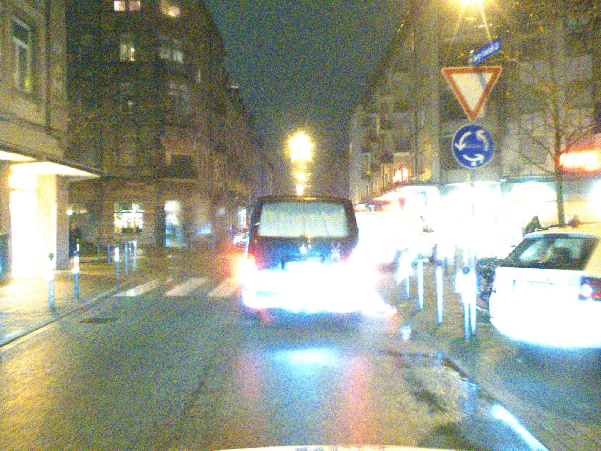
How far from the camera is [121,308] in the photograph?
11.0 meters

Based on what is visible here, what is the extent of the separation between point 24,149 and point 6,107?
231cm

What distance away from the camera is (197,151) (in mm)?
46333

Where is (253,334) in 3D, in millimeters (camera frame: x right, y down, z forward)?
(-666, 1476, 8645)

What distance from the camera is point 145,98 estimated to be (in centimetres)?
4197

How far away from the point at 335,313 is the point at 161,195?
115 feet

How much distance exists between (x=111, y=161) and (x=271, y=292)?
3604 cm

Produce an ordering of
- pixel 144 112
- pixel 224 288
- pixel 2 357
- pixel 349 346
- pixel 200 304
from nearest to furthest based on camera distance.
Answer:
pixel 2 357 → pixel 349 346 → pixel 200 304 → pixel 224 288 → pixel 144 112

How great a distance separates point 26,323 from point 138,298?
2970 mm

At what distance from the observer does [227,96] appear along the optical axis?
216 feet

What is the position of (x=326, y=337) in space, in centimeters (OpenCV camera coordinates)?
(37, 150, 855)

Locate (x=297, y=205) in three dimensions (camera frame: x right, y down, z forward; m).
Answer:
(-0.05, -0.28, 8.85)

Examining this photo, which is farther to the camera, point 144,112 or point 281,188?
point 144,112

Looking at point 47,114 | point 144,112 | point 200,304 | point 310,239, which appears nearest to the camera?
point 310,239

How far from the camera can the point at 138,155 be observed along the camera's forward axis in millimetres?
42013

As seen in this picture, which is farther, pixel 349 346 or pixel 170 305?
pixel 170 305

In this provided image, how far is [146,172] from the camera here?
138ft

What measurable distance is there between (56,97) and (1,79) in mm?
3629

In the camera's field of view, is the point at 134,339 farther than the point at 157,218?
No

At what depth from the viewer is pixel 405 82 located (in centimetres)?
844

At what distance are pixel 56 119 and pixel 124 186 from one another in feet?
75.4

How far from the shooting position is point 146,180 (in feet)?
137

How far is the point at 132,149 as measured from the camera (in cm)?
4213
